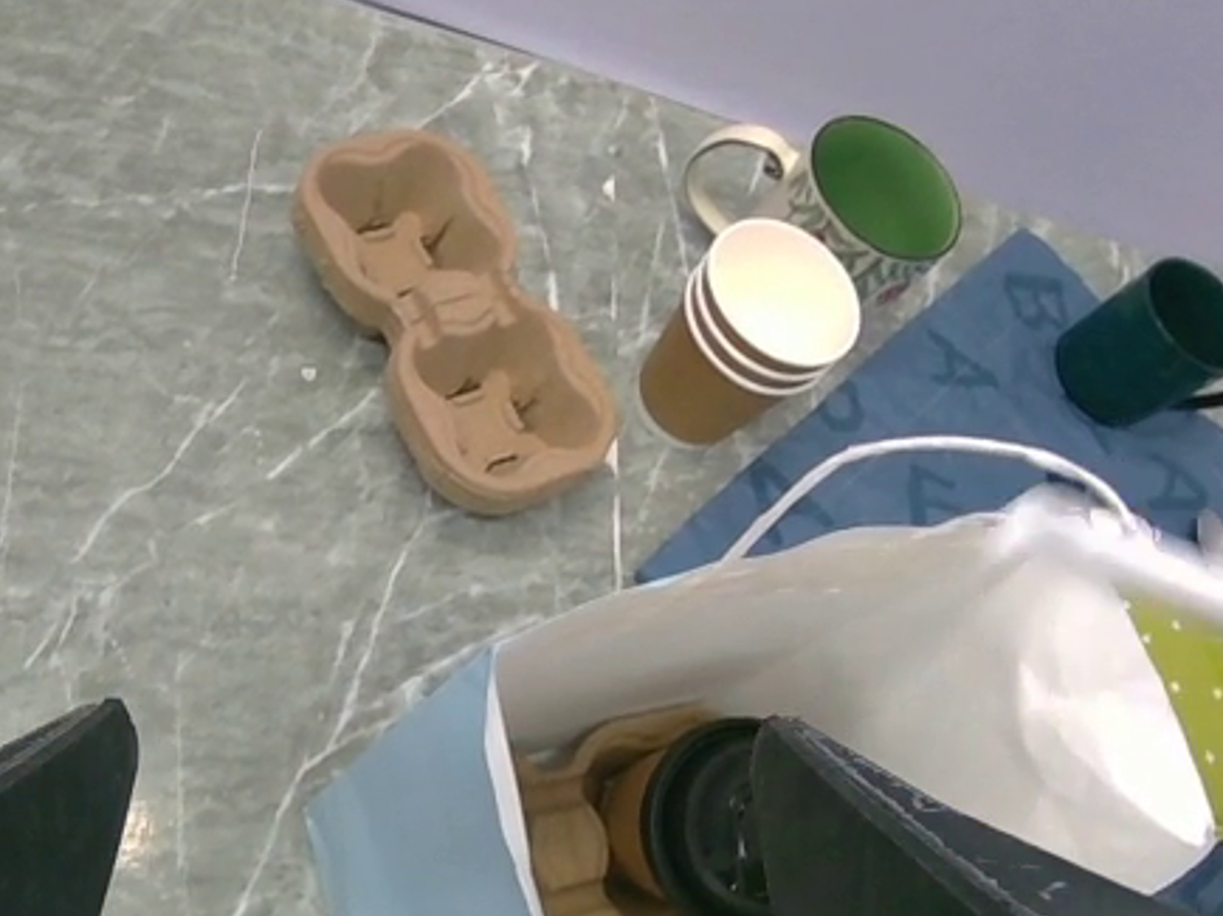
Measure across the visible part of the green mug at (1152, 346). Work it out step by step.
Real size ≈ 8.8 cm
Edges: (1137, 281), (1166, 407)
Size in pixels = √((1166 - 1137)² + (407 - 281)²) = 129 px
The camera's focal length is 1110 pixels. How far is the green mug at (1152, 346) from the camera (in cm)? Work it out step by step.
Depth = focal length · real size / size in pixels = 1110 · 8.8 / 129 = 75.7 cm
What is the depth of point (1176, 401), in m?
0.75
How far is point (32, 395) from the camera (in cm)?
53.9
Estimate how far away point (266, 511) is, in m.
0.56
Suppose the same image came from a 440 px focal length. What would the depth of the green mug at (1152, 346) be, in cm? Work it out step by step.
Depth = focal length · real size / size in pixels = 440 · 8.8 / 129 = 30.0 cm
